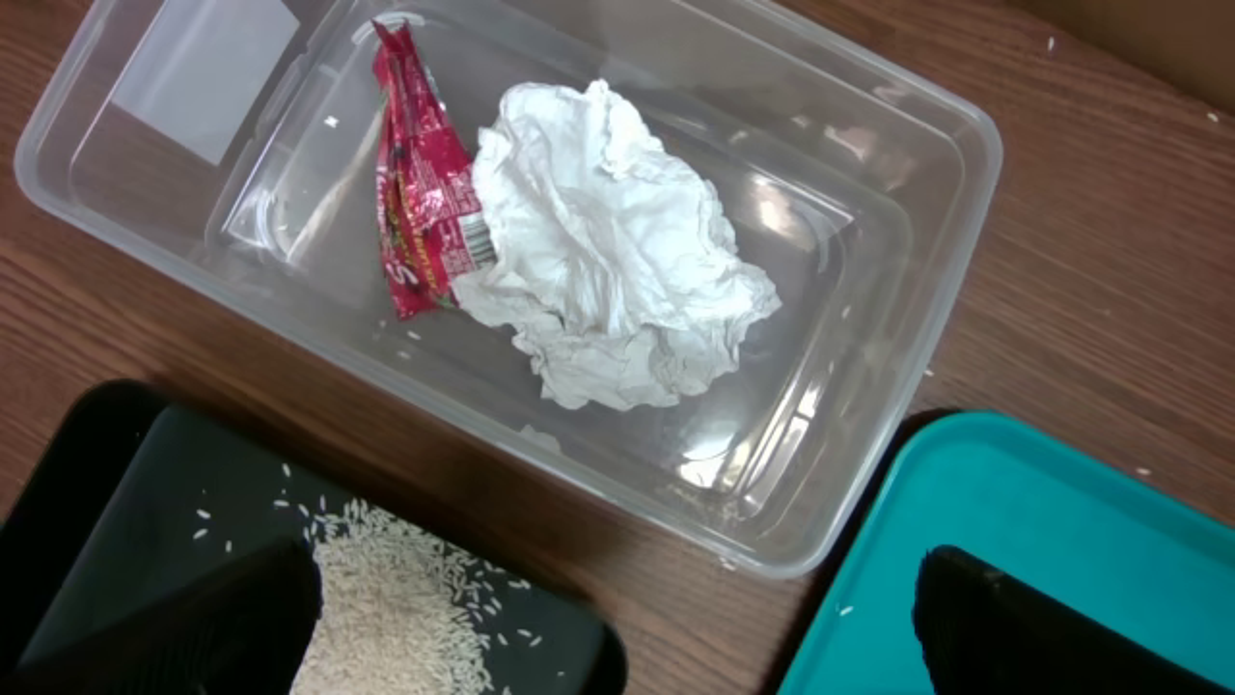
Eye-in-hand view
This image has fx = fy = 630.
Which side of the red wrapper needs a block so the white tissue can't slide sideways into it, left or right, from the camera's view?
Right
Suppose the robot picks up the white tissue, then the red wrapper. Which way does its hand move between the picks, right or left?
Left
